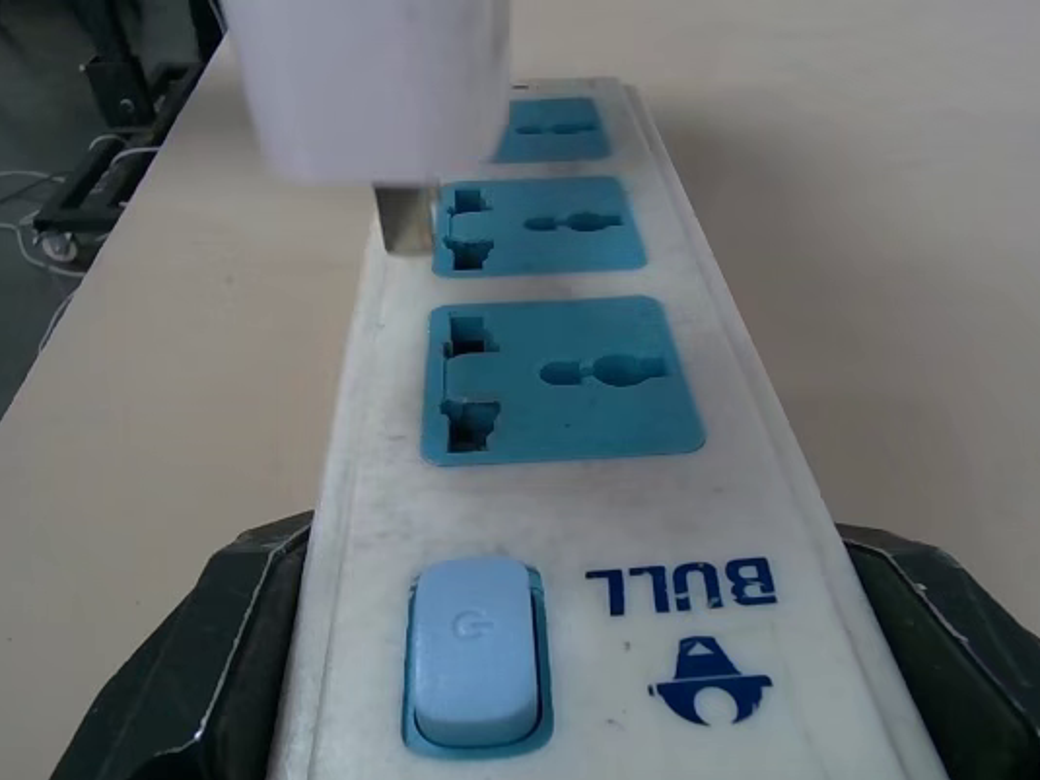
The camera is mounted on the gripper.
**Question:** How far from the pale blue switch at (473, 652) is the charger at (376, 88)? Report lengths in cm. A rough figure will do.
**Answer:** 5 cm

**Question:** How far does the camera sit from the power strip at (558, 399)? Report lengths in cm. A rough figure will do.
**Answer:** 9 cm

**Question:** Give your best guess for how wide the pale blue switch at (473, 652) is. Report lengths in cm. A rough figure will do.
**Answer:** 1 cm

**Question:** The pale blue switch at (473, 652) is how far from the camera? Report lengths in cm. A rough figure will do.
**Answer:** 6 cm

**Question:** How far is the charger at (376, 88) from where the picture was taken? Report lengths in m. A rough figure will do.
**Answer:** 0.06 m

